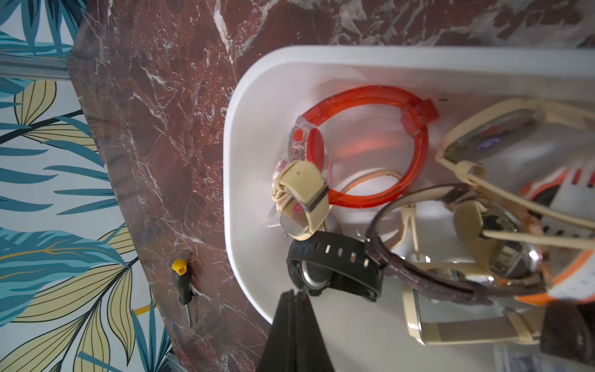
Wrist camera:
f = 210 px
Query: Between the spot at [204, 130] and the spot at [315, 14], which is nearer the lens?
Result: spot at [315, 14]
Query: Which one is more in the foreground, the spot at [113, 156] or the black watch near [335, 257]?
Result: black watch near [335, 257]
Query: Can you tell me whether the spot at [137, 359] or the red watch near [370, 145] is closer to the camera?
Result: red watch near [370, 145]
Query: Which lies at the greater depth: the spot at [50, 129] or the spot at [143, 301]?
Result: spot at [143, 301]
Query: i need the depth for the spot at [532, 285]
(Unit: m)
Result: 0.09
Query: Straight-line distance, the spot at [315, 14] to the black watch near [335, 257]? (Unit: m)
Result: 0.15
